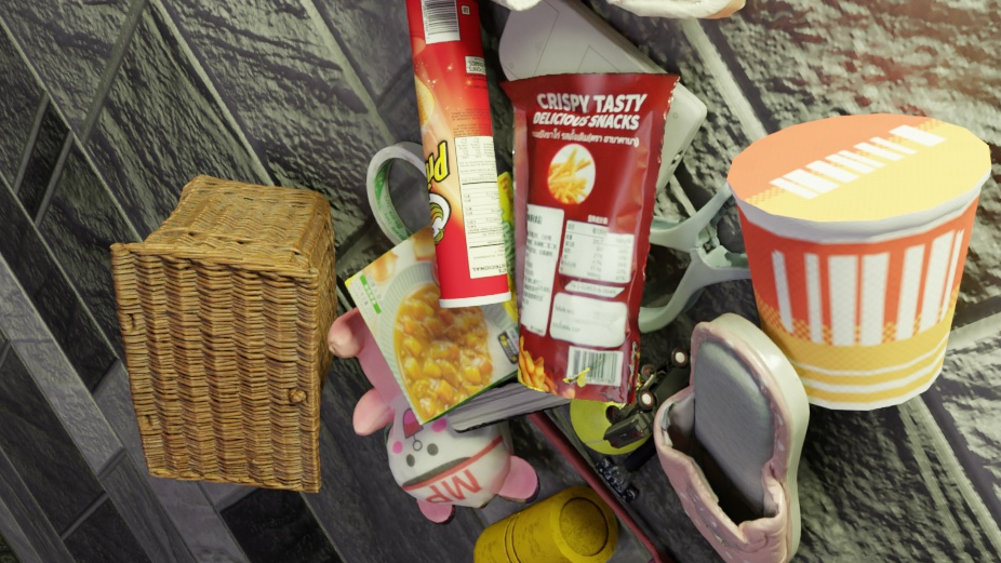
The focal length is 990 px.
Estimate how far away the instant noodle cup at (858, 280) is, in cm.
53.2
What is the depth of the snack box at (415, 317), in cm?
76.0
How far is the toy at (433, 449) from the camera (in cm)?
86.0
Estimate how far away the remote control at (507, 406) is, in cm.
78.7
